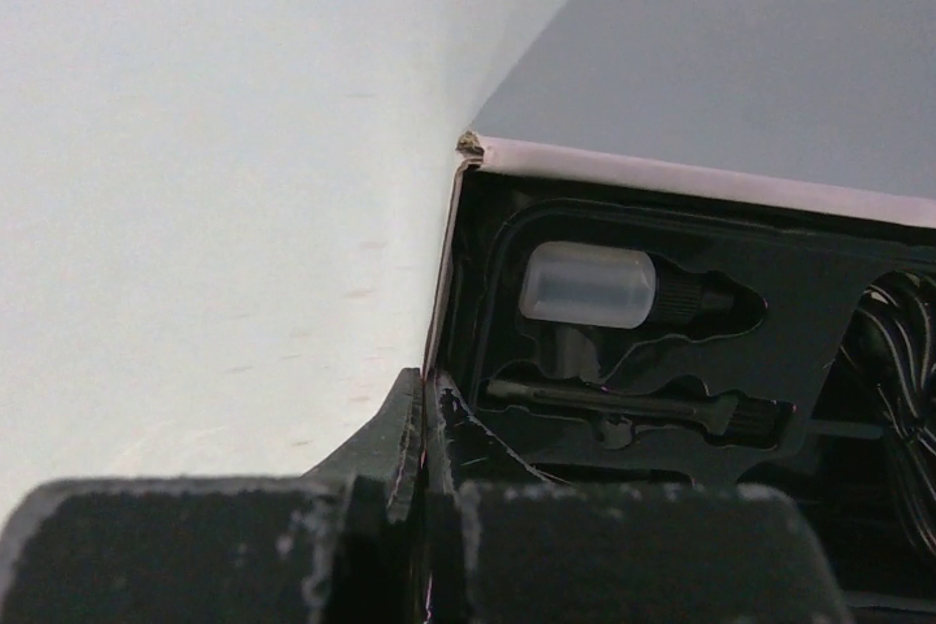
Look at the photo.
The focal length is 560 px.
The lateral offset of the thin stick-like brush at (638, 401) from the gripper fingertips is 6 cm right.
